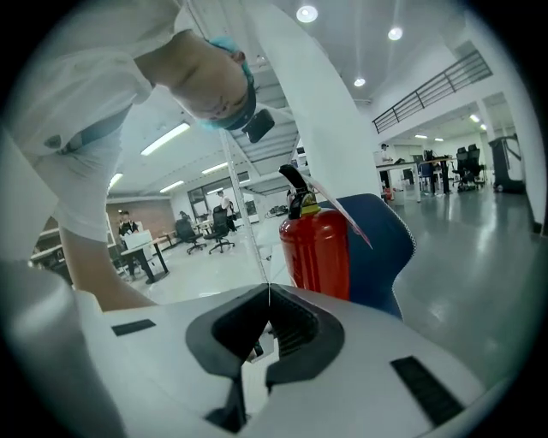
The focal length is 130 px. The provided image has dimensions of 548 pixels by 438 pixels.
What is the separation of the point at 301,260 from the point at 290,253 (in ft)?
0.07

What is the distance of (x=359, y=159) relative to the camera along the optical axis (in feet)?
1.48

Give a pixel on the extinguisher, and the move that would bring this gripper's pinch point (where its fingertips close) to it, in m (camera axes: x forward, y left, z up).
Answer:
(314, 249), offset (0.083, -0.073, 0.011)

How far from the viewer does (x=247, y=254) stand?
2.42 metres

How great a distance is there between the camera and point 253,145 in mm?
1153

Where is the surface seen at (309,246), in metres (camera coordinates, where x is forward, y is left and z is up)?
(0.191, -0.058, -0.039)

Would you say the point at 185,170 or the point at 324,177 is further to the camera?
the point at 185,170

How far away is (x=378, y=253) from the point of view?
377 millimetres

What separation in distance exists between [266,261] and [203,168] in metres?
3.93

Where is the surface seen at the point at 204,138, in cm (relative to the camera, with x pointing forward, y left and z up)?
(273.5, 169.8, 211.5)

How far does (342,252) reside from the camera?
19.2 centimetres

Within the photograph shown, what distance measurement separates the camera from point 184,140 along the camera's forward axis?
250.1 cm

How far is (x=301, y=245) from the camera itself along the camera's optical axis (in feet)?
0.65

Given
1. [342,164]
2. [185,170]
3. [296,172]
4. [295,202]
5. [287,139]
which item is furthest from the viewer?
[185,170]

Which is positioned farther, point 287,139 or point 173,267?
point 173,267

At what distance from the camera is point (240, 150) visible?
3.652ft

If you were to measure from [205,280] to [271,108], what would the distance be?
2.20 m

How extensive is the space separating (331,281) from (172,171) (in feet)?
17.68
